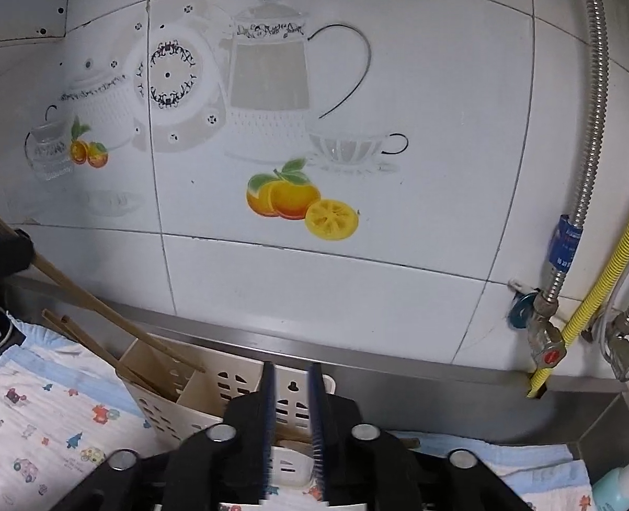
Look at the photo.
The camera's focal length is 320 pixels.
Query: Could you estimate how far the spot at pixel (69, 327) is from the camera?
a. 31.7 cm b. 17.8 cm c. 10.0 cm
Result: b
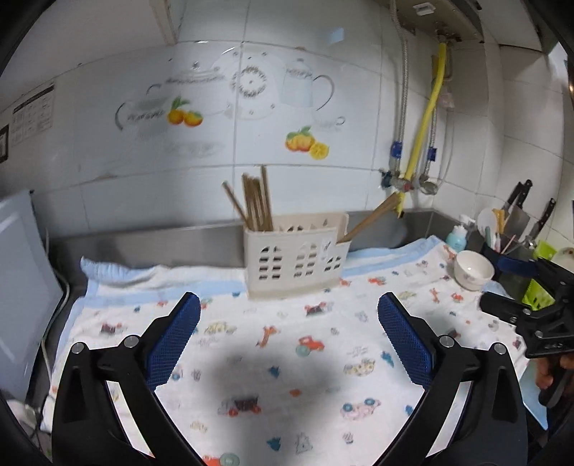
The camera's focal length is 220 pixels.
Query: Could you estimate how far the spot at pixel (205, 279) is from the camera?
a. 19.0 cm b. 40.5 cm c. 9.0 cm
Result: b
